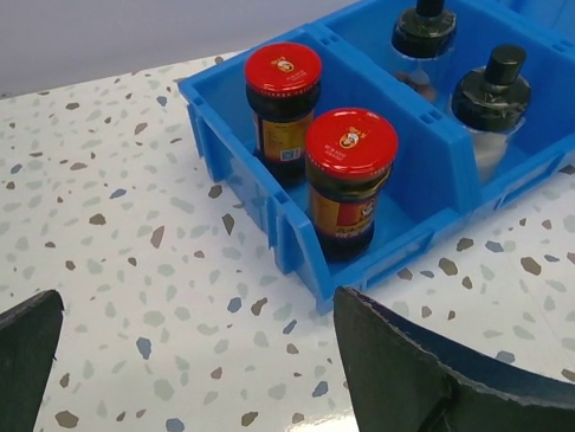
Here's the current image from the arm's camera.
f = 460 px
Quick check: width of the red-capped jar at [351, 142]? A rough figure will do. 0.05 m
For this image, determine the depth of the red-capped jar at [351, 142]. A rough figure will do. 0.33 m
